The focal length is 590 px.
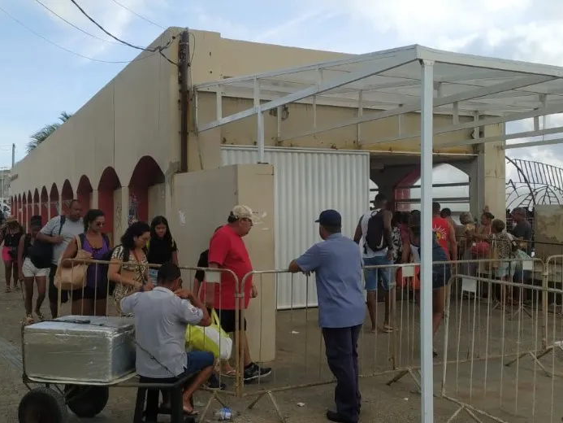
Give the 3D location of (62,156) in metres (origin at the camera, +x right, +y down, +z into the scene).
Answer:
(-6.94, -1.73, 18.73)

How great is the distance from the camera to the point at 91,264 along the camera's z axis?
19.9 feet

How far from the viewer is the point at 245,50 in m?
9.44

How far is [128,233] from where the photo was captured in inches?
229

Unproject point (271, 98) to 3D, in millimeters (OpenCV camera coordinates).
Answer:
(-158, -1818, 9570)

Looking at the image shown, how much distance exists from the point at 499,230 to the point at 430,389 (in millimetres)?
6245

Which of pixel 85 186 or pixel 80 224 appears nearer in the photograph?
pixel 80 224

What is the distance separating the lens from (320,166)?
9891mm

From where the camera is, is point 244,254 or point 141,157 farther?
point 141,157

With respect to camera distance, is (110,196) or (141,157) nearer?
(141,157)

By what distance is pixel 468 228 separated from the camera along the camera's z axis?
34.0 feet

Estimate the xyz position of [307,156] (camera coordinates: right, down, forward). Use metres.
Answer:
(0.43, -0.91, 9.80)

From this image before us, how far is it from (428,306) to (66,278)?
363cm

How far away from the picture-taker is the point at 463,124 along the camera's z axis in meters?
8.72

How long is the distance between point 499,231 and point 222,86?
5.25 m

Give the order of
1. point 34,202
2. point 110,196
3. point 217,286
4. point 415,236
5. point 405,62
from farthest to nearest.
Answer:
point 34,202 → point 110,196 → point 415,236 → point 217,286 → point 405,62

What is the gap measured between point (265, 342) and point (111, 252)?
1933 millimetres

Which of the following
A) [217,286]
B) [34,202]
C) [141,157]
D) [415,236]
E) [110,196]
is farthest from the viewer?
[34,202]

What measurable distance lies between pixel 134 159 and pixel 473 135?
6.46 metres

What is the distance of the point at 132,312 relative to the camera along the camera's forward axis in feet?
15.1

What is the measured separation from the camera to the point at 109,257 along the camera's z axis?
615 centimetres

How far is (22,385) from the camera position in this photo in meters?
5.85

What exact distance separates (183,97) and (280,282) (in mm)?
3183
